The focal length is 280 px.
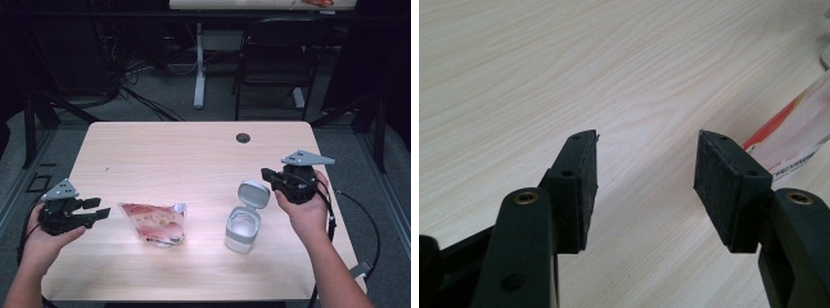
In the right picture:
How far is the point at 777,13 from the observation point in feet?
1.200

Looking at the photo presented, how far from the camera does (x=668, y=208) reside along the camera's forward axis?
0.714 feet

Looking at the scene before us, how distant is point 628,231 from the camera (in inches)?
8.13

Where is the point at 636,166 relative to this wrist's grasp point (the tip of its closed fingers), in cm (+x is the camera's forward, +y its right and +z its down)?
(12.2, -0.2, 0.4)

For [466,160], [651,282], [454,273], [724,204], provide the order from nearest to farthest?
[454,273], [724,204], [651,282], [466,160]

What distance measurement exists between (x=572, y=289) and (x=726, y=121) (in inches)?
7.76

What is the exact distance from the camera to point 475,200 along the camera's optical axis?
0.691 ft

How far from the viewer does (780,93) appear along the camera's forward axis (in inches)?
11.43

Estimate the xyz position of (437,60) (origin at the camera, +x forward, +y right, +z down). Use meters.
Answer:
(0.280, -0.188, -0.094)

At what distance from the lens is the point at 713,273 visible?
195 mm

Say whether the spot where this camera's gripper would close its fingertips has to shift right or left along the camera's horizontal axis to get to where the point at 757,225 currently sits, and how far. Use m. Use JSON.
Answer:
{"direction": "right", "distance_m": 0.026}

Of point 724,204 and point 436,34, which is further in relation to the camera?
point 436,34

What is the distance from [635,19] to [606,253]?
10.73 inches

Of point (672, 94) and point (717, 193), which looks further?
point (672, 94)

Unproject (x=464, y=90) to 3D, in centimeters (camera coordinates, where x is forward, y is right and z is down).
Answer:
(26.3, -15.1, -6.0)

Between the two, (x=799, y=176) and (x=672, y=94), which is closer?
(x=799, y=176)

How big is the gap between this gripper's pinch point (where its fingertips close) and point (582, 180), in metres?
0.038

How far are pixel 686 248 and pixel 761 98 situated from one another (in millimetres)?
178

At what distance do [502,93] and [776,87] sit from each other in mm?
281

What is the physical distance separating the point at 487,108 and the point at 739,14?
1.065 ft

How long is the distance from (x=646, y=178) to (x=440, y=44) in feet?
0.854

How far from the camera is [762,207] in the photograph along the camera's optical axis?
0.078 metres

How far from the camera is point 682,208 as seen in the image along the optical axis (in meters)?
0.218

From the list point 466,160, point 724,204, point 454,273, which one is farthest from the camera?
point 466,160

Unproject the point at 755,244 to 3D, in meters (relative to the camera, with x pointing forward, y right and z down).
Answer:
(0.083, 0.039, 0.027)

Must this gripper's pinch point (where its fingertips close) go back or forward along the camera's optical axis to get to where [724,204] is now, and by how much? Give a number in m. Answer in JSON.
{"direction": "back", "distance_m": 0.025}

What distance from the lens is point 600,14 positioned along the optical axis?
13.25 inches
